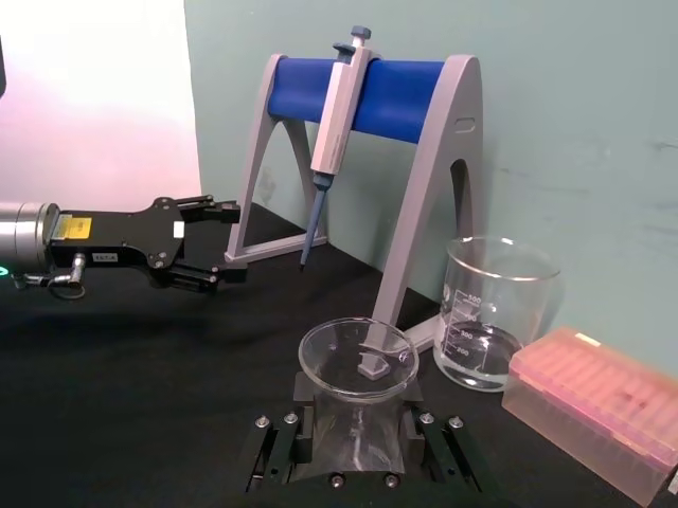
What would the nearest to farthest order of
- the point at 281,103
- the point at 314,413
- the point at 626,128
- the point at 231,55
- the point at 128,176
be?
1. the point at 314,413
2. the point at 626,128
3. the point at 281,103
4. the point at 231,55
5. the point at 128,176

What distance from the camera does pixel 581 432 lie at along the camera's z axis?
299 millimetres

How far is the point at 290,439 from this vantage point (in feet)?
0.429

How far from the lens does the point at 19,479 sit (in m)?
0.270

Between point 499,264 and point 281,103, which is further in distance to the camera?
point 281,103

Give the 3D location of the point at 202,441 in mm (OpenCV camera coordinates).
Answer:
(-98, 138, 303)

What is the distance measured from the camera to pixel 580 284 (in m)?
0.373

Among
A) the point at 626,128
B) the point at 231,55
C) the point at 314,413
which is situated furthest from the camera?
the point at 231,55

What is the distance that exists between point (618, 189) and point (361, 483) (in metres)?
0.339

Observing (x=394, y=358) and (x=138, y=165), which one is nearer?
(x=394, y=358)

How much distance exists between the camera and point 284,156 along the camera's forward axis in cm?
73.6

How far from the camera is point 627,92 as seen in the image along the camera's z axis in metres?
0.314

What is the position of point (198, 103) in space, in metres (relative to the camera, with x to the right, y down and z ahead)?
(-0.326, -0.358, 0.984)

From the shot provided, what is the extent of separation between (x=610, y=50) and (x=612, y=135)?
2.53 inches

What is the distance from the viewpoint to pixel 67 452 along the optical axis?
0.290 meters

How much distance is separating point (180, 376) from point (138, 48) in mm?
826

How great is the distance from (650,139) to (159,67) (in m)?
0.953

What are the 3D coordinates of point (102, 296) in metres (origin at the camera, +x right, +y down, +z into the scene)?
(-0.271, 0.050, 0.480)

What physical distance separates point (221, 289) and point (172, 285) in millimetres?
176

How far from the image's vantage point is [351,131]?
0.580 metres

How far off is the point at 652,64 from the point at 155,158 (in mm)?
974

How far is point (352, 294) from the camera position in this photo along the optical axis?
51.9 cm

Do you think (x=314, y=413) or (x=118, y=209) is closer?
(x=314, y=413)
